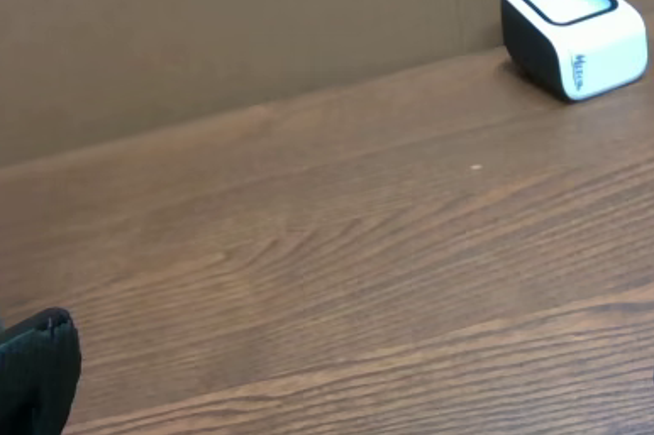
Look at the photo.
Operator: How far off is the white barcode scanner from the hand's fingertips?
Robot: 43.1 cm
